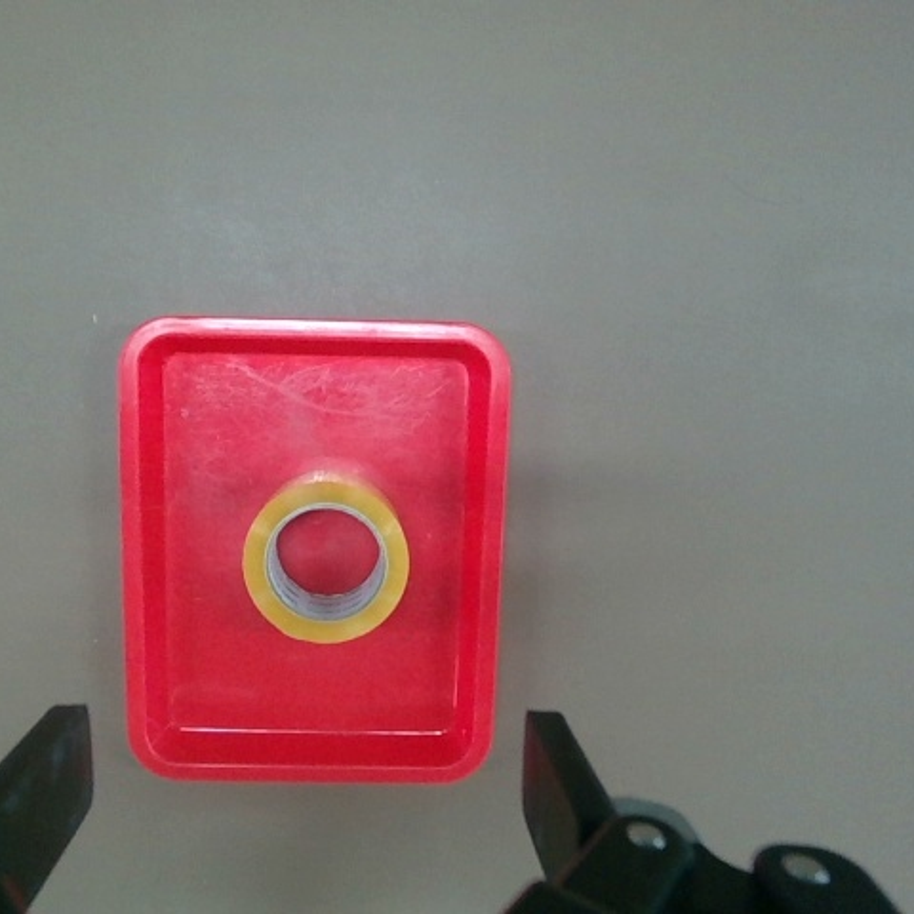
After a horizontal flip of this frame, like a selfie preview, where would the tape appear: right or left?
Right
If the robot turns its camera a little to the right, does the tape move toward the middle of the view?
No
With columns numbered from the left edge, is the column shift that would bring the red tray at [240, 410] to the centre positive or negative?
Positive
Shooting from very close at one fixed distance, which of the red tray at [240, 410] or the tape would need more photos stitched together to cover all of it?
The red tray
